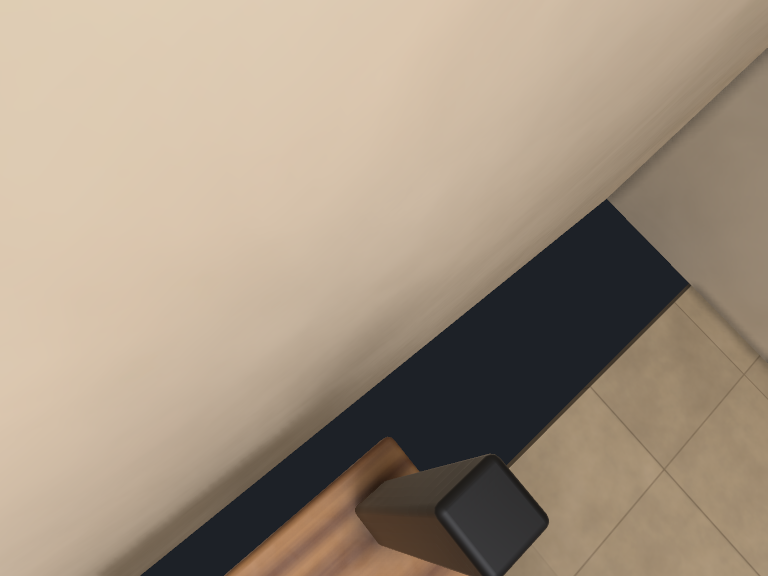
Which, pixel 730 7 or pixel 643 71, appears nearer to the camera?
pixel 643 71

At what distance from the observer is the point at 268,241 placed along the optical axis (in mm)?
218

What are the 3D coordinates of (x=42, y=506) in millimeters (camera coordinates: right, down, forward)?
(-187, 120, 300)

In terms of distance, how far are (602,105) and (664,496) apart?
1.431 meters

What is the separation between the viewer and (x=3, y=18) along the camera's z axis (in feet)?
0.272

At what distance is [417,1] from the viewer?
0.154m

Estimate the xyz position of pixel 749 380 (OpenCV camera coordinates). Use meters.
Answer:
(1.153, 0.292, 1.725)

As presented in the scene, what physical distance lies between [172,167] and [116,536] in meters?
0.551

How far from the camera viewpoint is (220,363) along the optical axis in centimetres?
31.1

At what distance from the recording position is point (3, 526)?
28.1cm

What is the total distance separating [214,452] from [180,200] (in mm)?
455

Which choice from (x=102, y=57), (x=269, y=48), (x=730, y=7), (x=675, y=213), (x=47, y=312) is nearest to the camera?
(x=102, y=57)

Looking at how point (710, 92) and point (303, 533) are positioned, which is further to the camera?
point (710, 92)

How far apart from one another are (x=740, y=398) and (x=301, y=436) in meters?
1.385

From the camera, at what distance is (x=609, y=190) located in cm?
160.4

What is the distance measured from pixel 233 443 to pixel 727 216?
157.2cm

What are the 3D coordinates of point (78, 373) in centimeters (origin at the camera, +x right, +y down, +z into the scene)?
(-11.0, 3.1, 19.8)

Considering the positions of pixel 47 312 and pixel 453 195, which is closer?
pixel 47 312

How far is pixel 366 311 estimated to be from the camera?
49.3 cm

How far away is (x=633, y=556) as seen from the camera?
4.782 ft

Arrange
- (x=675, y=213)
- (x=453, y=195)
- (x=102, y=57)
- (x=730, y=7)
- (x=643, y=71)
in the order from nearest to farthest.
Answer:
(x=102, y=57) → (x=453, y=195) → (x=643, y=71) → (x=730, y=7) → (x=675, y=213)

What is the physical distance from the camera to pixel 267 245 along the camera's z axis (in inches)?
8.69

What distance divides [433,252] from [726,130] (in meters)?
1.354
